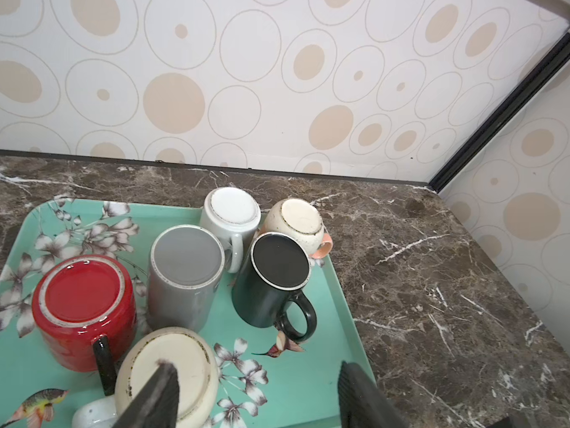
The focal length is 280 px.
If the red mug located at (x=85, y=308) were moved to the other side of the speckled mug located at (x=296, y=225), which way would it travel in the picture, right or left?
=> right
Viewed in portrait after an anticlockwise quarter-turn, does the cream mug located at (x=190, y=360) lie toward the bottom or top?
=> bottom
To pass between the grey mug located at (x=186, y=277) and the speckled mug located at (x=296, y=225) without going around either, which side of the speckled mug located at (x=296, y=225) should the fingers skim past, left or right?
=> left
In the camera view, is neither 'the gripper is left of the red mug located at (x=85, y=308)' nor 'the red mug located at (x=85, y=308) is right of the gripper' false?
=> no
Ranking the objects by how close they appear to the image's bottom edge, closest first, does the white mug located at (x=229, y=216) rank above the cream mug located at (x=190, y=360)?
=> no
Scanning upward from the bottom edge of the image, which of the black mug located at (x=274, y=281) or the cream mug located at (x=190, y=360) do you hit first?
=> the cream mug
